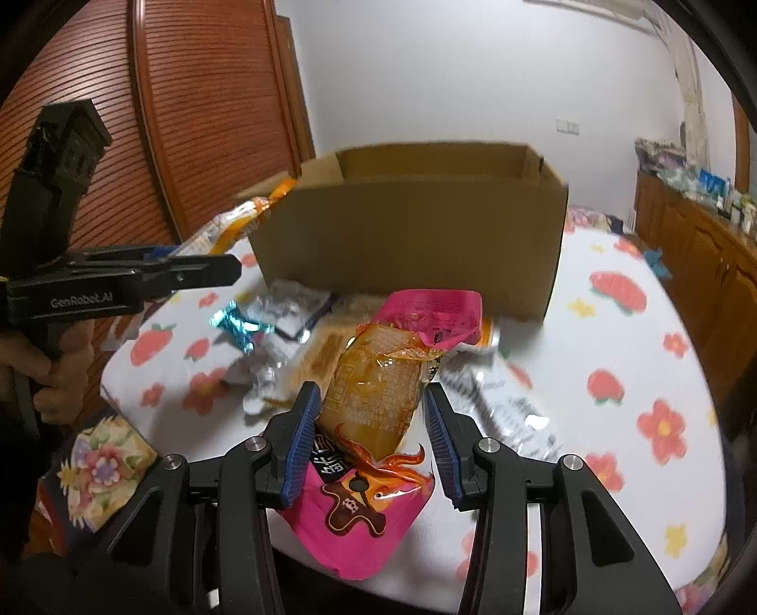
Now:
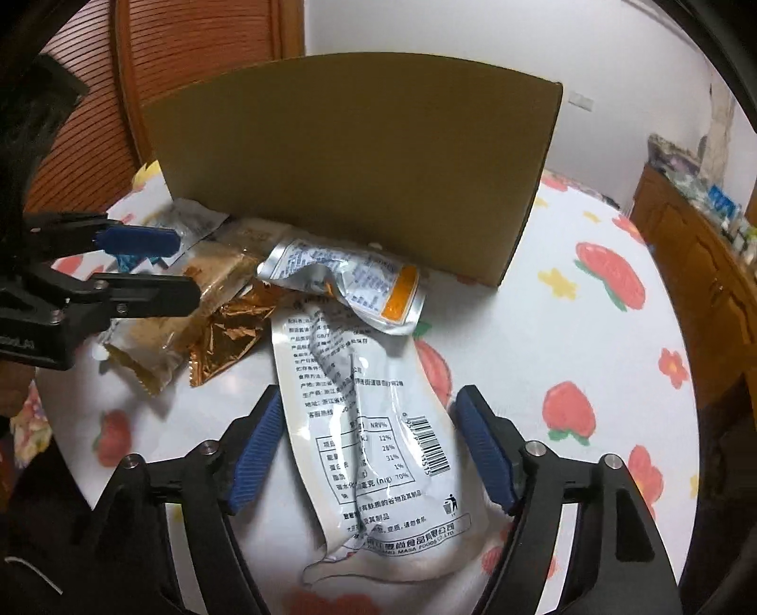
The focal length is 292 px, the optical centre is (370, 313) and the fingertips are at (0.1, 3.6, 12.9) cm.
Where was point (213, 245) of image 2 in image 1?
[338, 317]
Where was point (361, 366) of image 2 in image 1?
[479, 380]
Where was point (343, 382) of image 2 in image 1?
[470, 392]
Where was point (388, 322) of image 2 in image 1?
[481, 348]
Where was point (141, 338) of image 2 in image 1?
[294, 388]
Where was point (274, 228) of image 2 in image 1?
[379, 300]
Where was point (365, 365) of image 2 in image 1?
[480, 378]
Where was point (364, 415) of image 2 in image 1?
[490, 406]
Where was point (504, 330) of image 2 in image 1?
[554, 346]
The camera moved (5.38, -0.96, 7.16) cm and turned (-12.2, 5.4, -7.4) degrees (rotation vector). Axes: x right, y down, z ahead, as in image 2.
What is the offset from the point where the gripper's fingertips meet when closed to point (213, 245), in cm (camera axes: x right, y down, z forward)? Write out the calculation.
Same point in image 1: (338, 317)
Lens distortion: too large to triangulate
Depth ≈ 16.3 cm
Right of the camera ≈ -10.0 cm
Down from the camera ≈ -4.3 cm
From the fingertips = (right, down, depth) - fingertips = (-10.0, -4.3, 16.3) - (0.1, 3.6, 12.9) = (-10.1, -7.9, 3.4) cm
If I closed now, would that point be between the fingertips? no
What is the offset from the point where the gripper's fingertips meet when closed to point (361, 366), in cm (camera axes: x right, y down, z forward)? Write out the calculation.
Same point in image 1: (479, 380)
Lens distortion: too large to triangulate
Depth ≈ 11.1 cm
Right of the camera = (x - centre x) × depth / focal length = (361 - 370) × 11.1 / 292 = -0.3 cm
Down from the camera = (y - centre y) × depth / focal length = (366 - 313) × 11.1 / 292 = 2.0 cm
From the fingertips = (right, down, depth) - fingertips = (-0.3, 2.0, 11.1) - (0.1, 3.6, 12.9) = (-0.4, -1.6, -1.8) cm
If I closed now, would that point be between the fingertips? no
